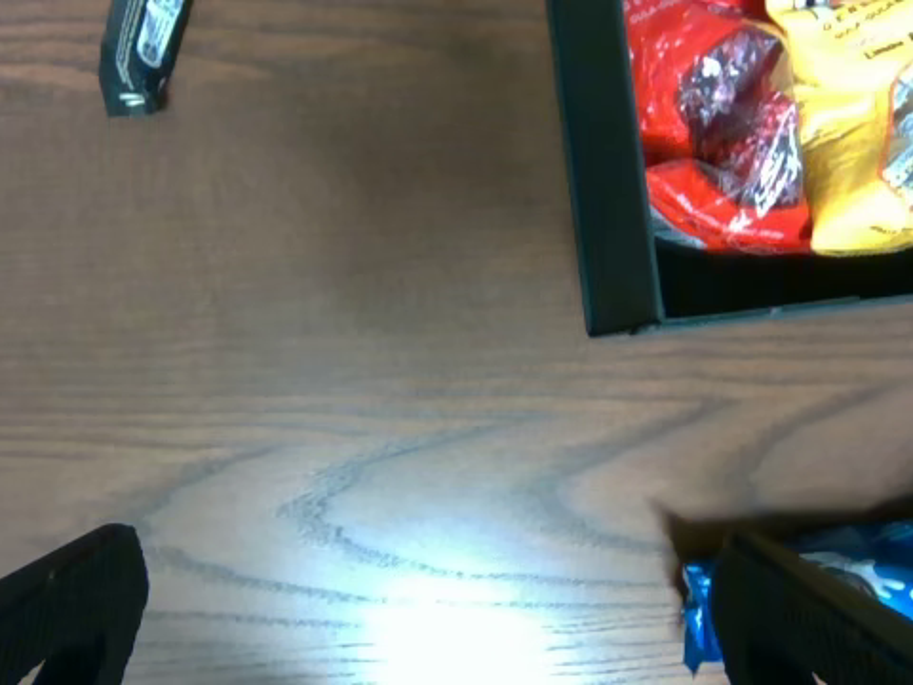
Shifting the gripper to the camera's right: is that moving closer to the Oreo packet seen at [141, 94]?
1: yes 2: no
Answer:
2
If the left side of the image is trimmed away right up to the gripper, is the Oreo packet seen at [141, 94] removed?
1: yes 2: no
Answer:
1
